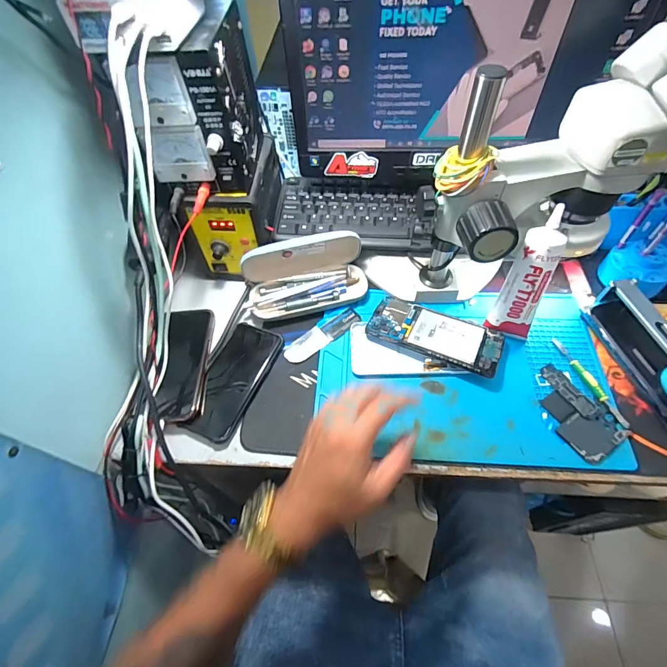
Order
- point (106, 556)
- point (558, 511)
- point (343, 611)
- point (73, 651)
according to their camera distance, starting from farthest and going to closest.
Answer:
point (558, 511), point (343, 611), point (106, 556), point (73, 651)

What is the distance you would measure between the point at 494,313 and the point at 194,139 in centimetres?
38.8

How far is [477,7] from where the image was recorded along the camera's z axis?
0.369 meters

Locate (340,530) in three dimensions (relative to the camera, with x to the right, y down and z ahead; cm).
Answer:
(1.0, 31.2, 59.3)

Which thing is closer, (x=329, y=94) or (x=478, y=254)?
(x=478, y=254)

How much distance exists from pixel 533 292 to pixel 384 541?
2.866ft

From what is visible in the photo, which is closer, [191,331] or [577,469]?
[577,469]

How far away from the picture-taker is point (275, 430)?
428 millimetres

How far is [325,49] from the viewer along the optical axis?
40.6 cm

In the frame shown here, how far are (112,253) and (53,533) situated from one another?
0.285 m

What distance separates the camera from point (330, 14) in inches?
14.99

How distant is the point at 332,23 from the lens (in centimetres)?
38.7

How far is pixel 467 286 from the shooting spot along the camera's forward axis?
1.707 ft

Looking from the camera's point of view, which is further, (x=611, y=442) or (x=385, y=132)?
(x=385, y=132)

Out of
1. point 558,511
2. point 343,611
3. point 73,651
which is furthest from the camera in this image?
point 558,511

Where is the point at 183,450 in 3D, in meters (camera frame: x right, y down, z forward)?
(-0.166, 0.129, 0.413)

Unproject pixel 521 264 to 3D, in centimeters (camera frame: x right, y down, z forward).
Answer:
(20.2, -7.5, 40.2)

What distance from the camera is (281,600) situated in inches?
19.17

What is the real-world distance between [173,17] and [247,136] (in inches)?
5.32

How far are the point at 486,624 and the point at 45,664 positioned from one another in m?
0.453

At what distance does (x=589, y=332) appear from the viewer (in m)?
0.473

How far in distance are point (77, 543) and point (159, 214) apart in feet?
1.169

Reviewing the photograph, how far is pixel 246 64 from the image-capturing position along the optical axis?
438 millimetres
